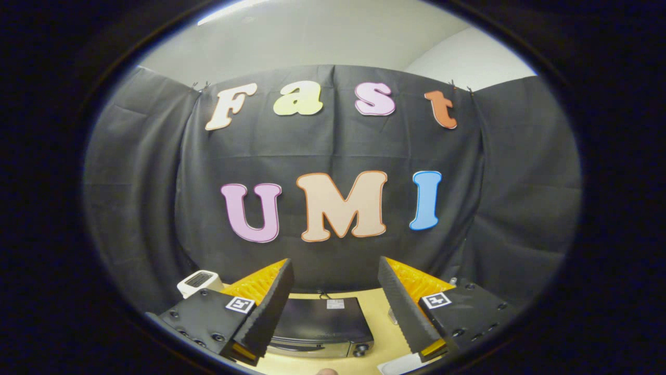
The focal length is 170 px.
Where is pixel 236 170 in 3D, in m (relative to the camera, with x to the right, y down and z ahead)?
(-0.450, -0.122, 0.661)

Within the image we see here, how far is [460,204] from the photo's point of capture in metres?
0.707

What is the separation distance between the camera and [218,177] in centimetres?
65.9

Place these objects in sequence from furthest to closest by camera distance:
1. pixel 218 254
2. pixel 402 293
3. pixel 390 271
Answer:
pixel 218 254 → pixel 390 271 → pixel 402 293

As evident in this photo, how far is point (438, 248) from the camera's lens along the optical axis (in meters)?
0.709

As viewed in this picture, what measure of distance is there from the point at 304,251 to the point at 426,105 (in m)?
1.009

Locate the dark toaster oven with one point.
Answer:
(325, 323)

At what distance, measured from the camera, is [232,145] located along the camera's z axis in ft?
2.180

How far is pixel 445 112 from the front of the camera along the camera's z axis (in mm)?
701

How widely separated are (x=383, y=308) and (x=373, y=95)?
43.67 inches

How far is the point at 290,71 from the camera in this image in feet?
2.241

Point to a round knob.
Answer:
(360,348)

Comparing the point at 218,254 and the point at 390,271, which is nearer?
the point at 390,271

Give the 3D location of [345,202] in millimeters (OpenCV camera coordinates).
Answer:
(31, 38, 656)

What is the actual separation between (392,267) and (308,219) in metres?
0.567

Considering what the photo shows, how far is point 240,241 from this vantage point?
662 millimetres

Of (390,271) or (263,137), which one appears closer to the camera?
(390,271)

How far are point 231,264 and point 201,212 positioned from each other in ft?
1.089

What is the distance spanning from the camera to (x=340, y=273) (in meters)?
0.687

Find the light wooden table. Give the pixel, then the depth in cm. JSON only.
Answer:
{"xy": [382, 317], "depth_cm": 47.1}
